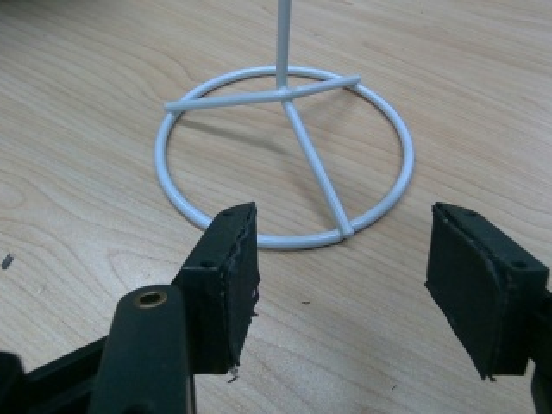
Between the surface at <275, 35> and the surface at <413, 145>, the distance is 14.0 cm.
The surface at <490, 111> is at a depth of 22.3 cm.
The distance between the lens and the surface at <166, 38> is 27.1 cm.
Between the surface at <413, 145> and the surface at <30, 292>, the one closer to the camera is the surface at <30, 292>.
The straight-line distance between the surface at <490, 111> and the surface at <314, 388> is 19.7 cm.
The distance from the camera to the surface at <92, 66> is 24.9 cm.
